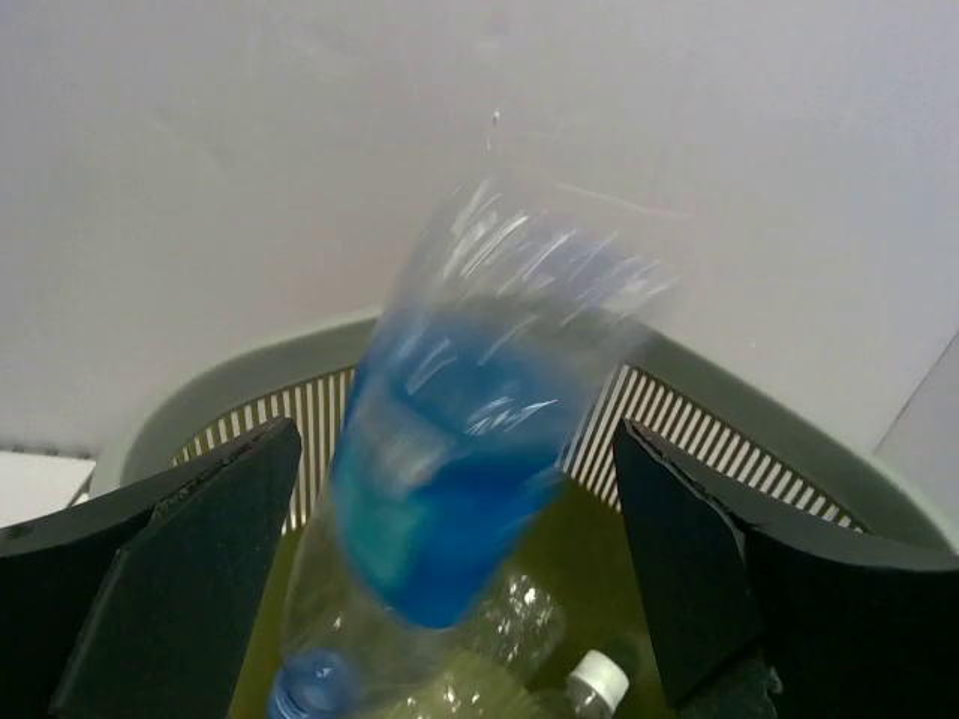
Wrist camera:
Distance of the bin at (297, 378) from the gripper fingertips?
4.7 inches
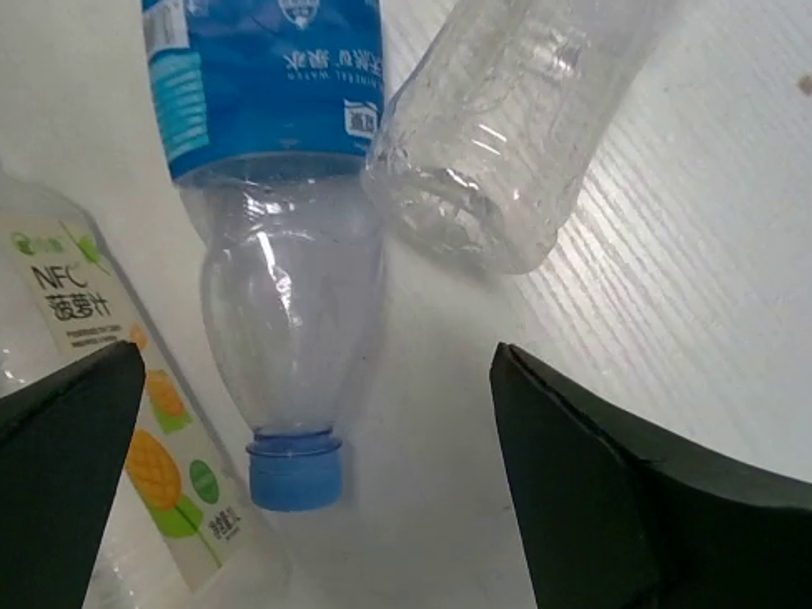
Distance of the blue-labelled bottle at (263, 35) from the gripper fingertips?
4.5 inches
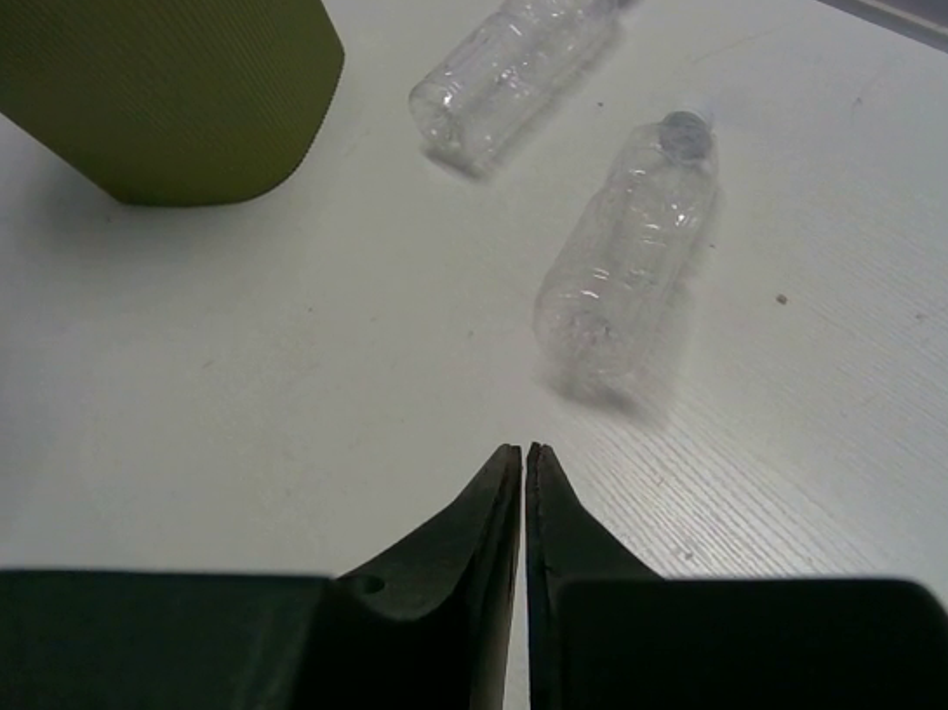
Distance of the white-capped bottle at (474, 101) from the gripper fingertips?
15.2 inches
